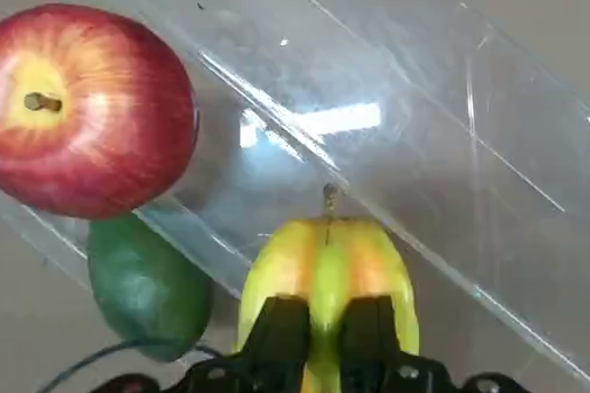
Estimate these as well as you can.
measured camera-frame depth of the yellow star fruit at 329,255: 15 cm
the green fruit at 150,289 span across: 5 cm
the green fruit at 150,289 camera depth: 23 cm
